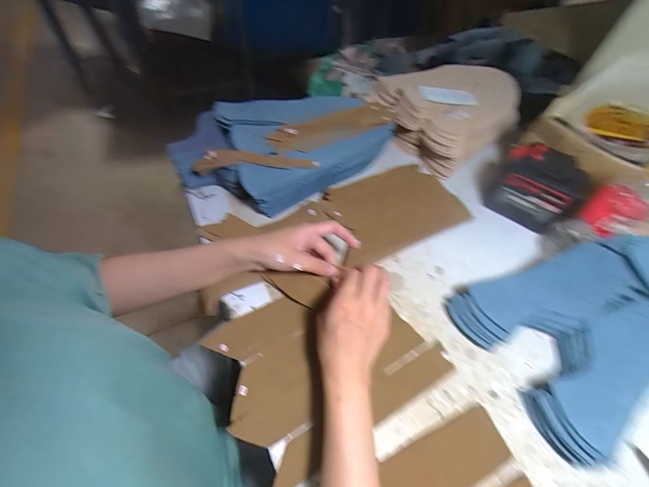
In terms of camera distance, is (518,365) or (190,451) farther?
(518,365)

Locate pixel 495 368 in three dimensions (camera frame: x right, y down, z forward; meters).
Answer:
(0.211, 0.154, 0.360)

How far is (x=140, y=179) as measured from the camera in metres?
1.794

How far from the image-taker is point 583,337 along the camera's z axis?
0.353 m

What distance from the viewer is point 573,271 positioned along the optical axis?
0.378m

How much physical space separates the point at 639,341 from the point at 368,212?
1.176 ft

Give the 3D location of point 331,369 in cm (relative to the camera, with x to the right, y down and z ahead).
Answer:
(0.7, 12.5, 28.8)

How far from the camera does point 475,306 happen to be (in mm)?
367

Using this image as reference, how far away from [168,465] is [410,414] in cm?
23.8

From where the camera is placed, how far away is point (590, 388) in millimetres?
310

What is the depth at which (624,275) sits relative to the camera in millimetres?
351

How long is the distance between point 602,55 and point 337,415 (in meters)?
0.749

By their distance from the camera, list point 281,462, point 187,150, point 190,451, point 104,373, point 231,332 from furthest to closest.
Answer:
1. point 187,150
2. point 231,332
3. point 281,462
4. point 190,451
5. point 104,373

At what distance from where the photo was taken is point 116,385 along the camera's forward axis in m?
0.215

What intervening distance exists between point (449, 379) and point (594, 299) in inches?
8.07

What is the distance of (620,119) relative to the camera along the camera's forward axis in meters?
0.461

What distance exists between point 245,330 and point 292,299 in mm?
69

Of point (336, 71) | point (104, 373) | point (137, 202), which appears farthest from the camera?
point (137, 202)

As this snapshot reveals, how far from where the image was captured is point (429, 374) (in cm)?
34.8

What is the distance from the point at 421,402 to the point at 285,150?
0.391 m

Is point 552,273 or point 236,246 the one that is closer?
point 236,246

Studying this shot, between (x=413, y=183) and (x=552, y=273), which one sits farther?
(x=413, y=183)

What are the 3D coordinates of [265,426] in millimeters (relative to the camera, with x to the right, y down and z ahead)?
(-62, 190, 304)
